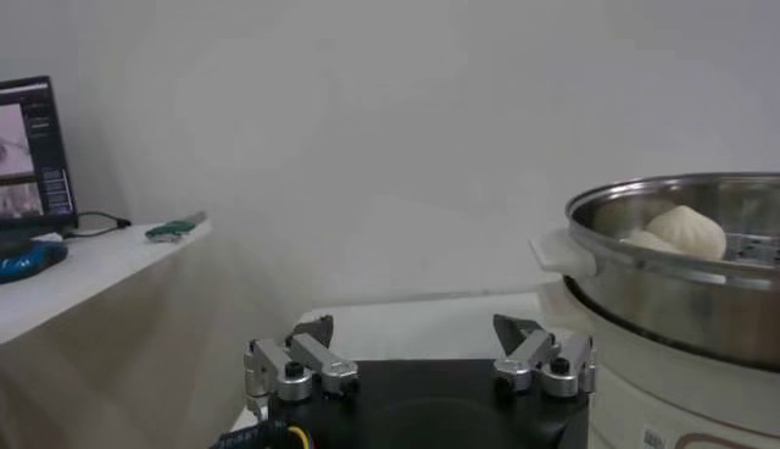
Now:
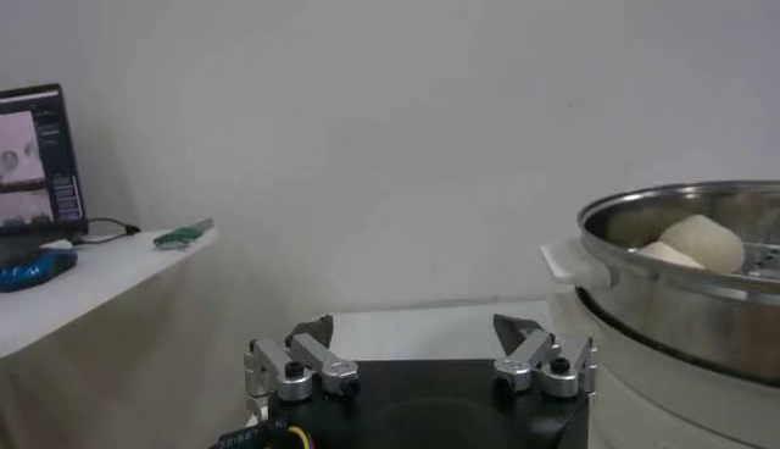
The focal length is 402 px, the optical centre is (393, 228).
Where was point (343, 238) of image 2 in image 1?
[335, 231]
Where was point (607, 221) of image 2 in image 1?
[594, 212]
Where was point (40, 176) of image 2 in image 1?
[29, 169]
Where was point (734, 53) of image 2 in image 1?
[719, 48]
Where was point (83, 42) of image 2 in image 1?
[72, 33]
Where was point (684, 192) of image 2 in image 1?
[668, 184]
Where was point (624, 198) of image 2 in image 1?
[611, 190]
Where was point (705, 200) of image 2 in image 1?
[688, 192]
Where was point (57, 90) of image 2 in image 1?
[47, 83]
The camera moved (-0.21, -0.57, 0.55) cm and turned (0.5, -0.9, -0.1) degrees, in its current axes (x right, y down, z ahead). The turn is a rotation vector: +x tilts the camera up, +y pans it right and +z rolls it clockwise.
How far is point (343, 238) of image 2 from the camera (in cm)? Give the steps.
Match in image 1: (335, 231)
Lens distortion: small
With the camera's turn undone = (335, 231) rotated by (-0.5, 0.9, 0.1) degrees = (341, 234)
Disparity in y = 234 - 238 = -4 px, too small to triangulate
Depth by eye ≈ 73.1 cm
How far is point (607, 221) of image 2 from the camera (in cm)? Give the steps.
Match in image 1: (594, 212)
Lens distortion: small
With the camera's turn undone = (594, 212) rotated by (-0.5, 0.9, 0.1) degrees = (602, 216)
Disparity in x = 602 - 607 = -5 px, too small to triangulate
Depth by eye ≈ 44.8 cm
